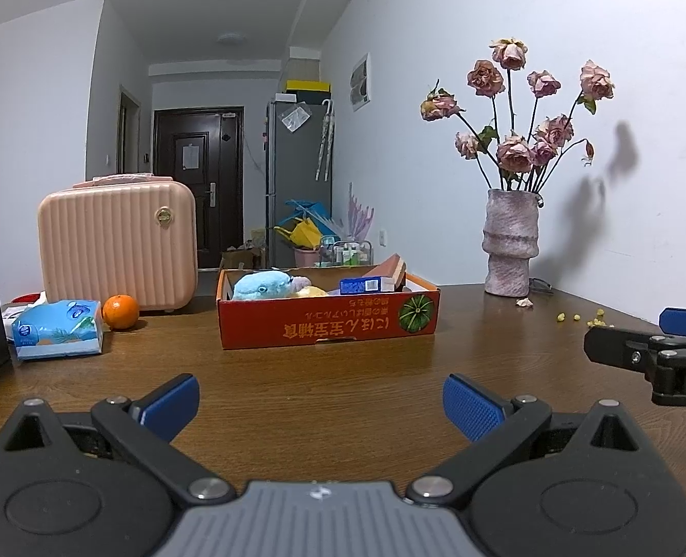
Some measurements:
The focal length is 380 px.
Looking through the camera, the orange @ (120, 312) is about 53.7 cm away.
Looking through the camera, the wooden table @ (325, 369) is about 45.5 cm away.
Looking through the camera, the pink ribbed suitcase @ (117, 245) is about 58.1 cm away.
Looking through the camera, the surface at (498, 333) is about 58.7 cm away.
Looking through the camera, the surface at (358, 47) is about 236.2 cm away.
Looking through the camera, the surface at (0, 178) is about 200.8 cm away.
